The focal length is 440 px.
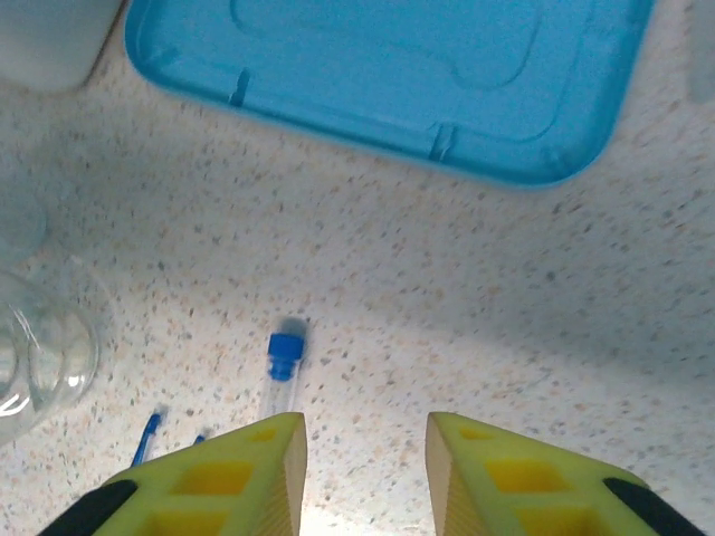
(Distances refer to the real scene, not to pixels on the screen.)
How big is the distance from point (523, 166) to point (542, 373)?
95 millimetres

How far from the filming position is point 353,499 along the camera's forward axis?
0.195m

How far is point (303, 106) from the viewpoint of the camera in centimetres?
21.7

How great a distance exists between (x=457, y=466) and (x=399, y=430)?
0.446 ft

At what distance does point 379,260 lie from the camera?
208 millimetres

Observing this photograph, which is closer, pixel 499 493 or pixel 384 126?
pixel 499 493

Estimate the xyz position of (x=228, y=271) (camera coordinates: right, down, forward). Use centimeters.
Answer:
(-6.5, 0.0, 21.7)

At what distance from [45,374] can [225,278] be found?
92 mm

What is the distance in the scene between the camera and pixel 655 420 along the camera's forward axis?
0.184m

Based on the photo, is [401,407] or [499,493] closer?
[499,493]

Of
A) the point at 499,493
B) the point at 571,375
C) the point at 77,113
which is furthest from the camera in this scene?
the point at 77,113

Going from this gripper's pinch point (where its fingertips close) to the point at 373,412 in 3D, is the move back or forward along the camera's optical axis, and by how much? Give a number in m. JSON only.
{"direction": "forward", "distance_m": 0.106}

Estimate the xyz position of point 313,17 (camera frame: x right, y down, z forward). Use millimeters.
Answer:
(-24, -132, 224)

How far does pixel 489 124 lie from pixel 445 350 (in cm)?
10.8

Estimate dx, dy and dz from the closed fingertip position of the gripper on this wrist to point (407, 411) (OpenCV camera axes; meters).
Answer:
(0.020, 0.028, 0.104)

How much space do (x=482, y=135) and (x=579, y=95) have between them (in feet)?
0.159

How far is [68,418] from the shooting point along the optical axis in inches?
8.54

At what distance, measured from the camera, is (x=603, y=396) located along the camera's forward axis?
188 mm

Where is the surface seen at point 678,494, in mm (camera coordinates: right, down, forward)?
(132, 92, 179)

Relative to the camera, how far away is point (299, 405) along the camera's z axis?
0.203 m

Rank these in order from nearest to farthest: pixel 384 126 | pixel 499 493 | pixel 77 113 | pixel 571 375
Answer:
pixel 499 493, pixel 571 375, pixel 384 126, pixel 77 113

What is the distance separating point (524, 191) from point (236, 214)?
5.52 inches

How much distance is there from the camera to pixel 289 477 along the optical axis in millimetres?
76

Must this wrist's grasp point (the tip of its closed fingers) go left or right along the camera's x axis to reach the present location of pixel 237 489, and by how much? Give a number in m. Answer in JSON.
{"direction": "left", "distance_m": 0.021}

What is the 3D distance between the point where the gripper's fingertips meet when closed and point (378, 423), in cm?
11.1

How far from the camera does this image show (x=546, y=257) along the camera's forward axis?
0.652 feet

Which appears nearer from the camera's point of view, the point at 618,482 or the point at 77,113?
the point at 618,482
